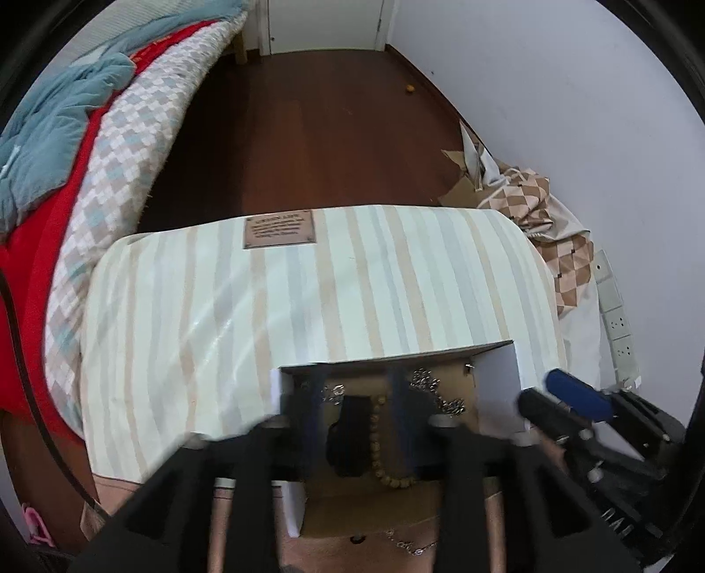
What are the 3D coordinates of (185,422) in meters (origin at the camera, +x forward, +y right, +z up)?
(0.196, -0.157, -0.114)

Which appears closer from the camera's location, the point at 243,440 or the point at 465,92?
the point at 243,440

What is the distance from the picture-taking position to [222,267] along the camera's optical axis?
9.87 inches

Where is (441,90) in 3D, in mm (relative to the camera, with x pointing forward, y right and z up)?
(1099, 476, 1148)

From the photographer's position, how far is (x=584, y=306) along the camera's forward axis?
0.578 meters

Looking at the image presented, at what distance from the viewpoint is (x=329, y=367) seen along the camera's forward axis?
18.3cm

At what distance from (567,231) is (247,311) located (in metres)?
0.754

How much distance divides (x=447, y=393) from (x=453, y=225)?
0.623ft

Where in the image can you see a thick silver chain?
[432,388]

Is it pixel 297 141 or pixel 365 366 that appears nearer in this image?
pixel 365 366

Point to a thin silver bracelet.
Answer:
[414, 547]

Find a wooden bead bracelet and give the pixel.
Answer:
(376,446)

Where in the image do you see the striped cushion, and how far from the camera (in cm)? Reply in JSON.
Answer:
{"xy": [309, 287], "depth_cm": 25.5}

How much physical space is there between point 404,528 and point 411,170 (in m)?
1.068

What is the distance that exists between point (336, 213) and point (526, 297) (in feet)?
0.800

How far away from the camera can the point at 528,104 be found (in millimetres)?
624

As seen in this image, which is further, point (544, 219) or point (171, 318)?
point (544, 219)

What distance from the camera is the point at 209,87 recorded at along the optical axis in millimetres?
1088

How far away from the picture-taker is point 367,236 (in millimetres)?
281

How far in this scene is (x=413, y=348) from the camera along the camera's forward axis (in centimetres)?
24.8

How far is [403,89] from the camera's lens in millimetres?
1201
